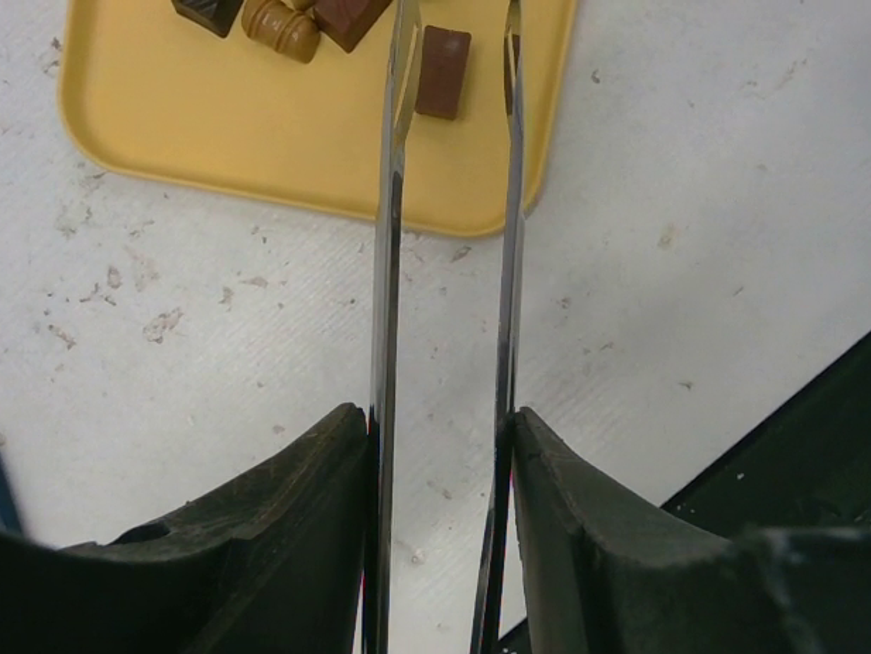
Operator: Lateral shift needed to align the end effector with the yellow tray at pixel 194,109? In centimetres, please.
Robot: left 12.0
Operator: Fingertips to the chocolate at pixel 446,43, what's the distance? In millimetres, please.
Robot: 186
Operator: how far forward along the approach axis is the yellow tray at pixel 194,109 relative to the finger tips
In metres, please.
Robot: 0.180
